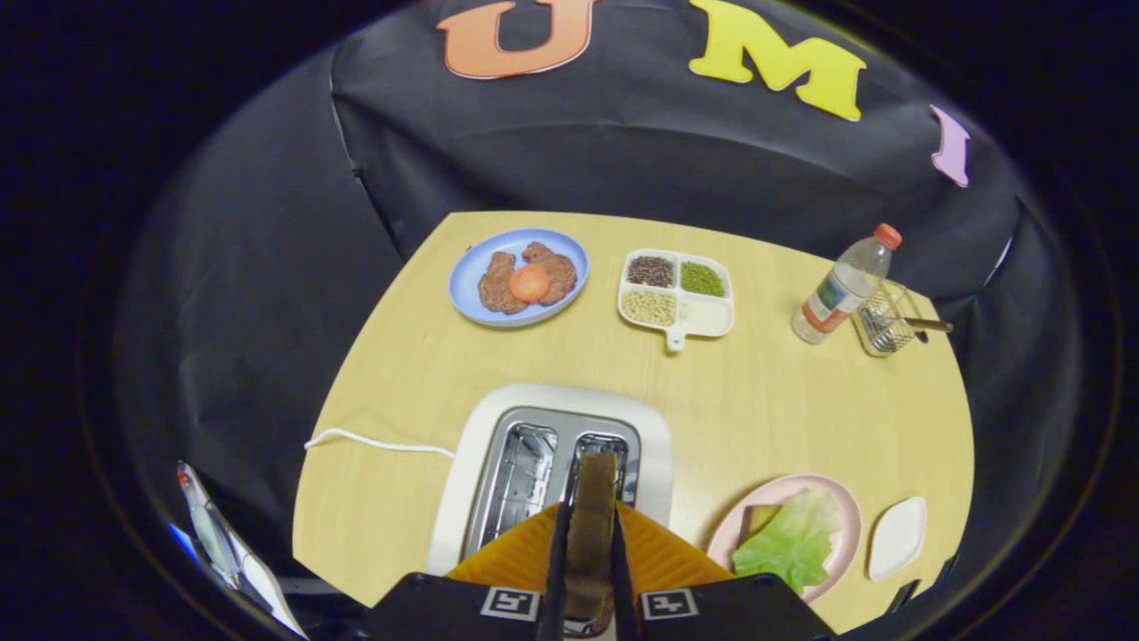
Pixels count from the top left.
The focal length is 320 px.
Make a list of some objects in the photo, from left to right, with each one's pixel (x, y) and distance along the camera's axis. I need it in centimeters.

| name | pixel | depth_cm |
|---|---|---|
| blue plate | [464, 277] | 42.5 |
| brown fried meat | [494, 293] | 40.9 |
| orange tomato slice | [529, 283] | 40.9 |
| brown fried meat | [561, 273] | 42.9 |
| white divided tray | [697, 315] | 40.7 |
| pink plate | [729, 528] | 26.6 |
| green lettuce leaf | [794, 546] | 22.9 |
| clear plastic bottle | [854, 277] | 28.3 |

